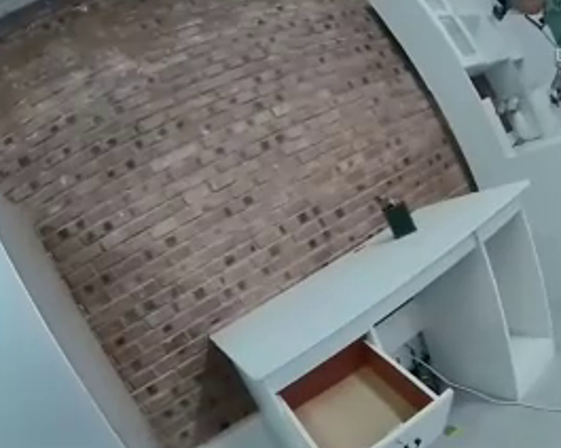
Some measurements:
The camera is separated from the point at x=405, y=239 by 1.206 m.
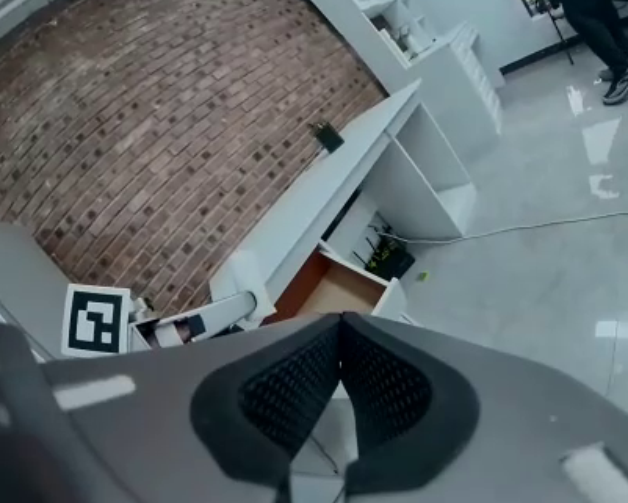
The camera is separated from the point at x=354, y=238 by 1.263 m.
